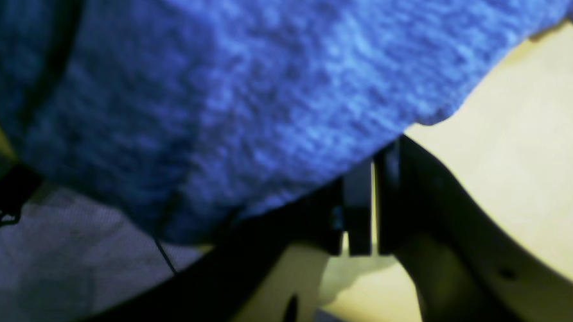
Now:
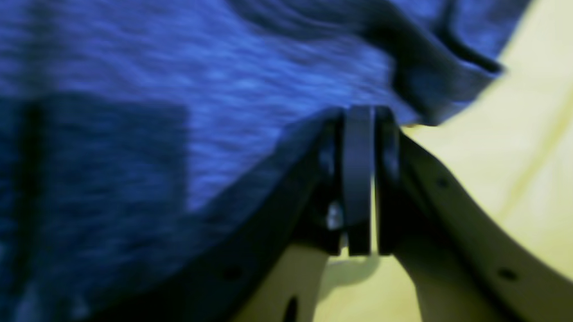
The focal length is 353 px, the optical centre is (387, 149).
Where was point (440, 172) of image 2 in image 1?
on the gripper
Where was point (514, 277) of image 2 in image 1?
on the gripper
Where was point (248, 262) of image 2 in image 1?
on the gripper
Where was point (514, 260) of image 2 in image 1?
on the gripper
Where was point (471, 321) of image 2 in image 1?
on the gripper
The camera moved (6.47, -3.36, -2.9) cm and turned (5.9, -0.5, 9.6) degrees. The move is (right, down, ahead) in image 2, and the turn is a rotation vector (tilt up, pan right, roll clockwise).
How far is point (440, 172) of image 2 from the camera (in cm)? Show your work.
In image 1: it moves with the camera, so can't triangulate
Estimated depth ≈ 8.7 cm
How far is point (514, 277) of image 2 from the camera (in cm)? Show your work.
In image 1: it moves with the camera, so can't triangulate
Estimated depth ≈ 5.8 cm
